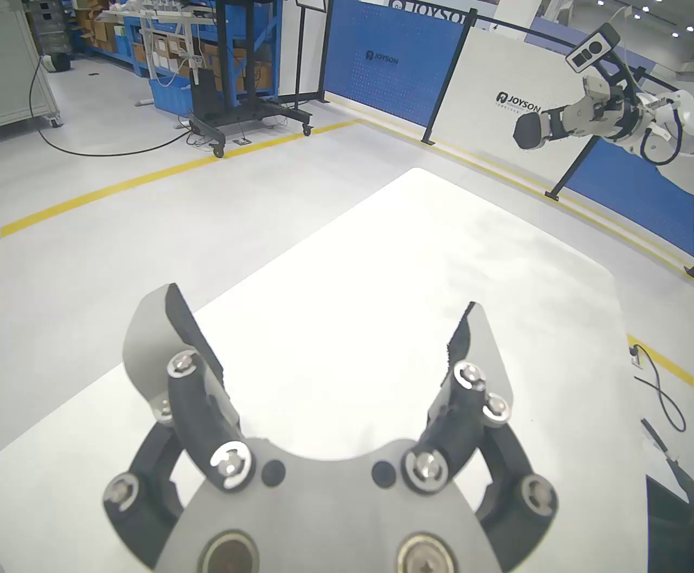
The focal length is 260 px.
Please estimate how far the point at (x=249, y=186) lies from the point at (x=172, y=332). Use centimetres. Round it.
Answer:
183 cm
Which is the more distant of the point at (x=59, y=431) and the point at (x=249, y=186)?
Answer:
the point at (x=249, y=186)
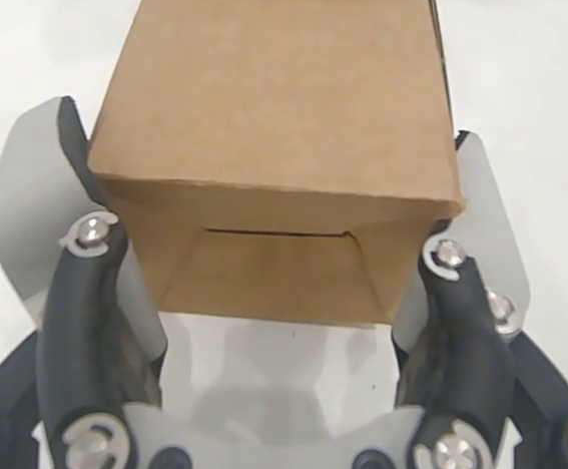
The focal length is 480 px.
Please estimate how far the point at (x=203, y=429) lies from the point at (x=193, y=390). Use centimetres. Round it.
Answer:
1 cm
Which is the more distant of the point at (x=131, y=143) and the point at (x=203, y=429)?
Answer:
the point at (x=203, y=429)
